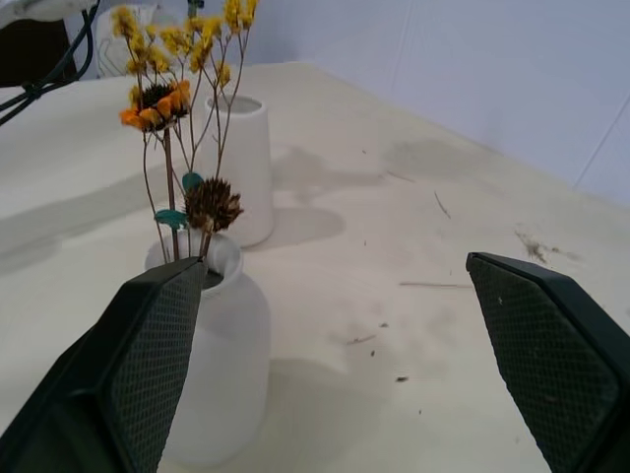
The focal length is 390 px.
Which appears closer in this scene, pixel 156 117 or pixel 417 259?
pixel 156 117

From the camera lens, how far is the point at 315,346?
30.9 cm

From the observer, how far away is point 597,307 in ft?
0.22

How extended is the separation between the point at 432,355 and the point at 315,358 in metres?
0.10

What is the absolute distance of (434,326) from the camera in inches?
13.27

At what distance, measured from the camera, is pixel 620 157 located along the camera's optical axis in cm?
55.0

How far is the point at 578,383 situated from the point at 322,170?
0.49 m

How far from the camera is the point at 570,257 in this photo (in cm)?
44.3

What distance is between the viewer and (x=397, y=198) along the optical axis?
507 mm

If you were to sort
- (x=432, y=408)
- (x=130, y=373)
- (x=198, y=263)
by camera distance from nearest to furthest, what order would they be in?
(x=130, y=373)
(x=198, y=263)
(x=432, y=408)

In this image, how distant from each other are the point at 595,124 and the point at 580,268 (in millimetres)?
266

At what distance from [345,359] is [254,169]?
0.592 ft

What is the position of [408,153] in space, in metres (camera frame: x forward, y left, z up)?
(0.625, -0.158, 0.133)

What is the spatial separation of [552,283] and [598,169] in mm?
643

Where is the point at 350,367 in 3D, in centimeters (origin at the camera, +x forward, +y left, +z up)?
(29.5, -3.1, -10.0)

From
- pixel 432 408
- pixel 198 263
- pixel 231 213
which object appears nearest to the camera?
pixel 198 263

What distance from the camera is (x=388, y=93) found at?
2.667 feet

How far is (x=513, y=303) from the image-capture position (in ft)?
0.27

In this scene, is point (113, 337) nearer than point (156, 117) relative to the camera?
Yes

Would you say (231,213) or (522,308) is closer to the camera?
(522,308)

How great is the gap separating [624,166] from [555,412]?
25.33 inches

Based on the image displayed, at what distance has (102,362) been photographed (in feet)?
0.19

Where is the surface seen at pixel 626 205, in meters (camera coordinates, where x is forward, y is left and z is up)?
(0.562, -0.464, 0.045)
